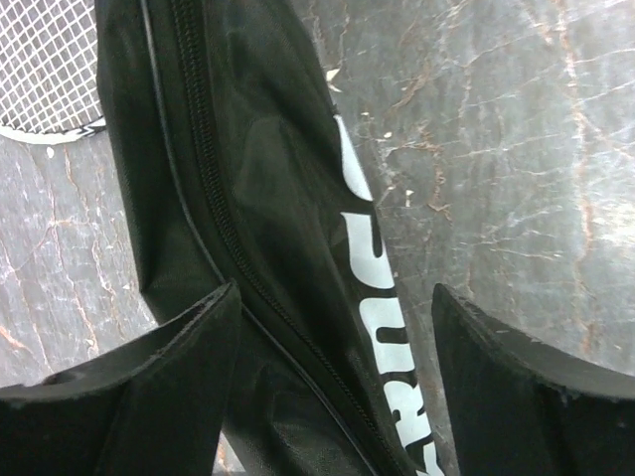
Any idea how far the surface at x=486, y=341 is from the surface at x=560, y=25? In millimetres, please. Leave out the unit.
154
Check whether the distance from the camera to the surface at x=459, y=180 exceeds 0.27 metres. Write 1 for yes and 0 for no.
0
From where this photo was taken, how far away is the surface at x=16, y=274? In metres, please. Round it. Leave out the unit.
0.38
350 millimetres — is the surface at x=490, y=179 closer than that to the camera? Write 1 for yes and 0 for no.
1
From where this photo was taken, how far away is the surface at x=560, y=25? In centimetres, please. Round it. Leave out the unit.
17
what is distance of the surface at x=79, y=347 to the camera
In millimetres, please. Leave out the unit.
379
